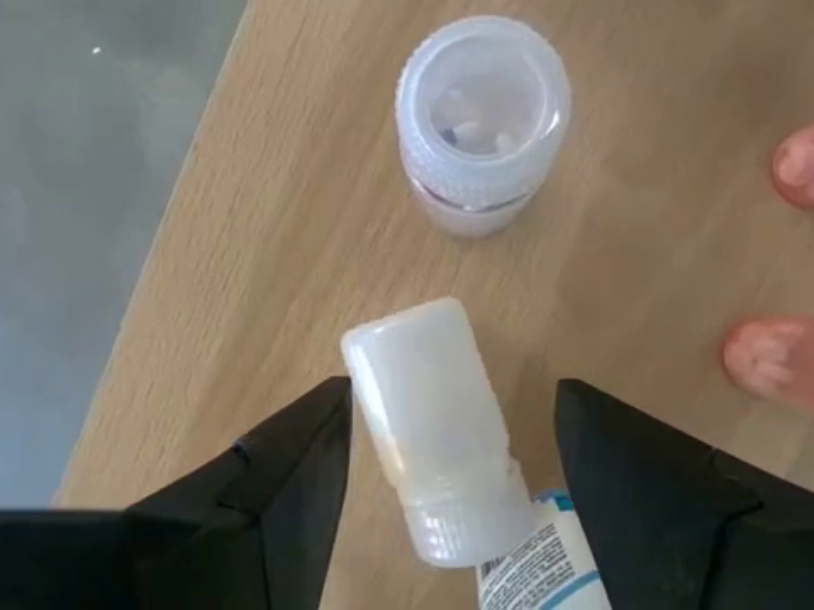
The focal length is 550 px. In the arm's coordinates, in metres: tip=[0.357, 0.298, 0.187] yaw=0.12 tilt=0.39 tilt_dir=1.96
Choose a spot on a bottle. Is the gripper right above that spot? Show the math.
Bottle: pixel (484, 94)
Spot straight below the gripper: (469, 382)
Error right in the picture: about 0.004 m
Error up in the picture: about 0.057 m
Picture right, in the arm's axes = (cos(yaw), sin(yaw)) = (cos(0.12), sin(0.12)) = (0.993, 0.120)
Picture up, in the arm's axes = (-sin(yaw), cos(yaw)) = (-0.120, 0.993)
Move = error right * picture right + error up * picture up = 0.004 * (0.993, 0.120) + 0.057 * (-0.120, 0.993) = (-0.003, 0.057) m
New position = tip + move = (0.357, 0.298) + (-0.003, 0.057) = (0.354, 0.355) m
Distance to move = sqrt((-0.003)^2 + 0.057^2) = 0.057 m
Lined up (within 0.02 m)? 0.057 >= 0.02, so no
